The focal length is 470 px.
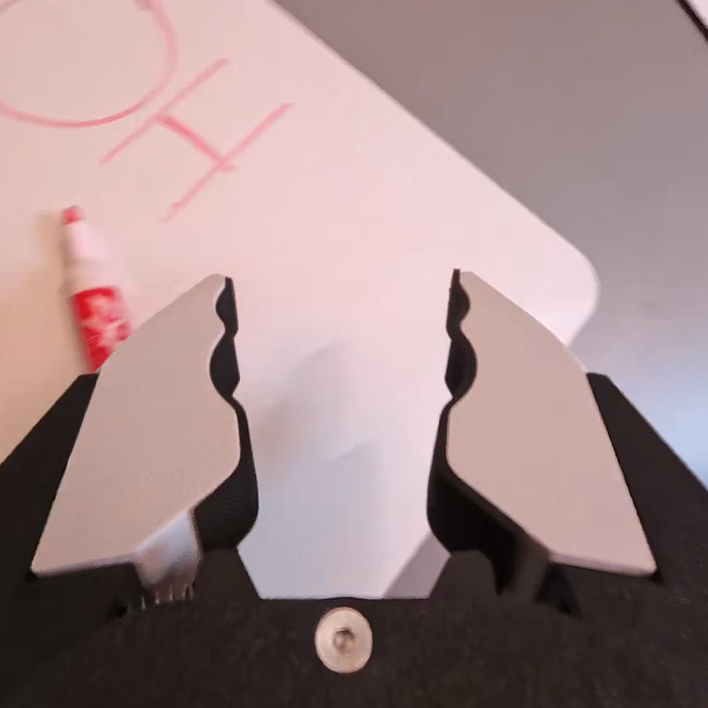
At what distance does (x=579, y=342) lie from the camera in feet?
0.690

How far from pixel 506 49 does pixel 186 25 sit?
15.8cm

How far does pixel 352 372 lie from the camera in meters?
0.197

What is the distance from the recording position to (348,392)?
0.642 ft

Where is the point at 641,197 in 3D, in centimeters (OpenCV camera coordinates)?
(13.8, -7.7, 22.4)

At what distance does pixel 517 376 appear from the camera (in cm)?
9.1

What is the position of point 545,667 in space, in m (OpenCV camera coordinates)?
(0.019, 0.031, 0.051)

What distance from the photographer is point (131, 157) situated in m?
0.198

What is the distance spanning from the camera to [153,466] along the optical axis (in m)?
0.074

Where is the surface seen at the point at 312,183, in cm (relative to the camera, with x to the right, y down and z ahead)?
(-1.8, -7.8, 20.6)

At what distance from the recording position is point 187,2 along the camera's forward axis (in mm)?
211

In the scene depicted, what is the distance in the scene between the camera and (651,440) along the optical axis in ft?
0.262

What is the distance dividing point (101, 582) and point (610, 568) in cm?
6.3

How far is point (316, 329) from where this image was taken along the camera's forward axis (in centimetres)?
19.8
